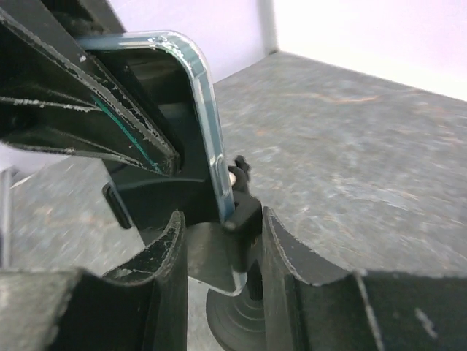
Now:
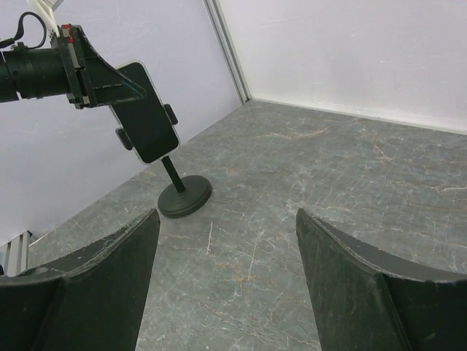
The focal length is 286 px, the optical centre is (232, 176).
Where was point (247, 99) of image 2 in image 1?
[274, 51]
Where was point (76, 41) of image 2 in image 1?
moved
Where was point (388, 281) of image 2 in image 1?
on the gripper
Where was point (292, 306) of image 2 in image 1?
hidden
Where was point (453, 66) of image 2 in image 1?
out of view
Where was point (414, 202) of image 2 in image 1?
out of view
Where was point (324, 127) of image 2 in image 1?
[373, 94]
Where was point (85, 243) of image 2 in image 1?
[81, 192]
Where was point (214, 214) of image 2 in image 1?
hidden
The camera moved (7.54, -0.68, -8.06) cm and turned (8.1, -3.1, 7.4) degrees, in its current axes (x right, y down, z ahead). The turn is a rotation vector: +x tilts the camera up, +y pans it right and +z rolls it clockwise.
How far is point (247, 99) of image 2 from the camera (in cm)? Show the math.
Same point in image 1: (274, 51)
Lens distortion: small
With the camera's turn undone = (274, 51) rotated by (-8.1, 3.1, -7.4) degrees = (274, 91)
Disparity in x = 274 - 247 = 27 px
Pixels from centre = 274 - 232 = 42 px
Depth = (focal length * move right - pixels from centre * move ahead) / disparity = (286 * 7.54 - 42 * (-8.06)) / 27 = (2156.44 - (-338.52)) / 27 = 2494.96 / 27 = 92.4 cm
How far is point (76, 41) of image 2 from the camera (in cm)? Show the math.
Same point in image 1: it moved, so can't triangulate
Estimated depth ≈ 34.8 cm
